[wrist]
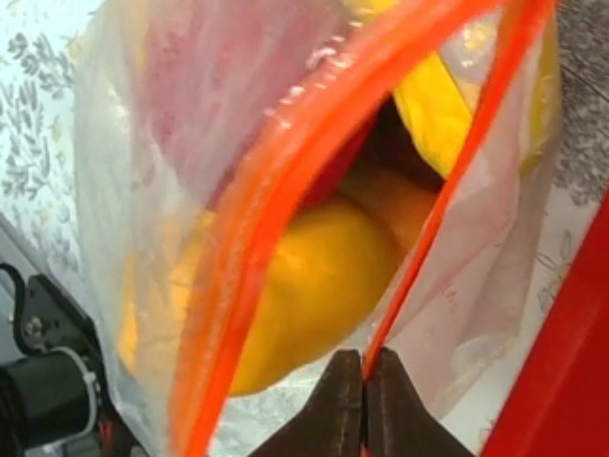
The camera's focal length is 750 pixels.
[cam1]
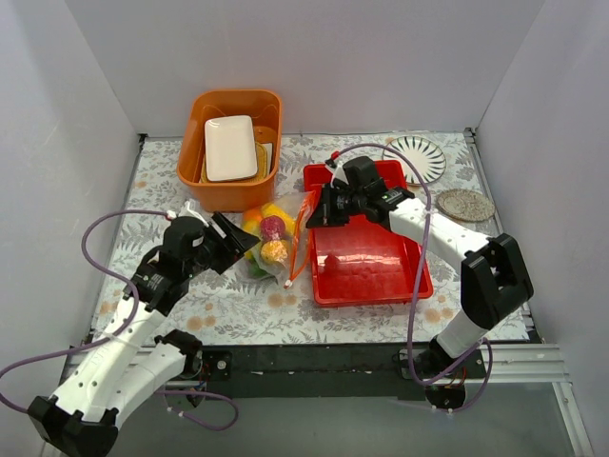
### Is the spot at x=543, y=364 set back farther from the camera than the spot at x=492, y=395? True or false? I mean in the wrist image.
False

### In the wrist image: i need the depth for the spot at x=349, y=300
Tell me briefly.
Looking through the camera, the spot at x=349, y=300 is about 25.0 cm away.

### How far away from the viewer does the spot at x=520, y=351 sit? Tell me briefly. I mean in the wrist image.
The spot at x=520, y=351 is at a depth of 28.9 cm.

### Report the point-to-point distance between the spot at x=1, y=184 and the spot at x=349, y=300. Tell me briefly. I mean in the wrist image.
A string stretched from the spot at x=1, y=184 to the spot at x=349, y=300 would measure 45.2 cm.

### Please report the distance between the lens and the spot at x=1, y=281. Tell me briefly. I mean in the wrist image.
Along the camera's viewing axis, the spot at x=1, y=281 is 63.3 cm out.

